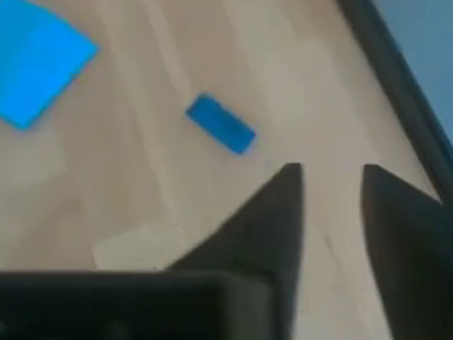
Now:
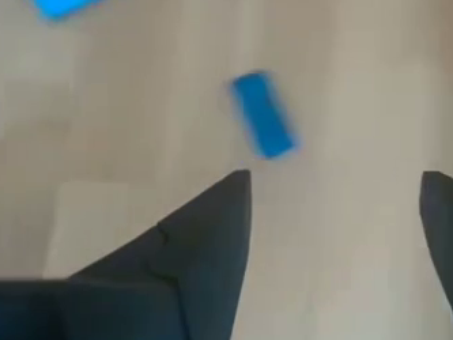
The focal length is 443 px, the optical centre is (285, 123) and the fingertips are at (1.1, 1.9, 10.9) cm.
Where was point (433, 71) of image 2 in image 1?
[321, 41]
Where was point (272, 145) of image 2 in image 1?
[238, 143]
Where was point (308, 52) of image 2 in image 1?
[230, 66]
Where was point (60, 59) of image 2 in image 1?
[45, 155]
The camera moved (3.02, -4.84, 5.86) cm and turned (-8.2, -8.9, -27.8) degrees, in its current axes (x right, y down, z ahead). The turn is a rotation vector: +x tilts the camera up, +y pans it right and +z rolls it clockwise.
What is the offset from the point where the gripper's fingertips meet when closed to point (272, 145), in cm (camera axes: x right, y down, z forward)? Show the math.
Same point in image 1: (238, 143)
Lens distortion: small
Corrected for the turn = (238, 143) rotated by (8.2, 8.9, 27.8) degrees = (316, 74)
Shift in y = 74 - 145 = -71 px
Pixels from centre = 74 - 123 = -49 px
Depth = (focal length * move down - pixels from centre * move ahead) / shift = (443 * (-4.84) - (-49) * 5.86) / (-71) = (-2144.12 - (-287.14)) / (-71) = -1856.98 / (-71) = 26.2 cm
Right of the camera = (x - centre x) * depth / focal length = (272 - 285) * 26.2 / 443 = -0.8 cm
Down from the camera = (y - centre y) * depth / focal length = (145 - 123) * 26.2 / 443 = 1.3 cm
From the fingertips = (right, down, depth) - fingertips = (-0.8, 1.3, 26.2) - (1.1, 1.9, 10.9) = (-1.9, -0.6, 15.3) cm
Would the fingertips close on that exact spot? no
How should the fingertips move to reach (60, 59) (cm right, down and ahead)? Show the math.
Same point in image 1: (45, 155)
Lens distortion: small
Corrected for the turn = (45, 155) rotated by (8.2, 8.9, 27.8) degrees = (149, 0)
Shift in x = 149 - 60 = 89 px
Pixels from centre = 149 - 285 = -136 px
Depth = (focal length * move right - pixels from centre * move ahead) / shift = (443 * 3.02 - (-136) * 5.86) / 89 = (1337.86 - (-796.96)) / 89 = 2134.82 / 89 = 24.0 cm
Right of the camera = (x - centre x) * depth / focal length = (60 - 285) * 24.0 / 443 = -12.2 cm
Down from the camera = (y - centre y) * depth / focal length = (59 - 123) * 24.0 / 443 = -3.5 cm
From the fingertips = (right, down, depth) - fingertips = (-12.2, -3.5, 24.0) - (1.1, 1.9, 10.9) = (-13.3, -5.4, 13.1) cm
Would the fingertips close on that exact spot? no
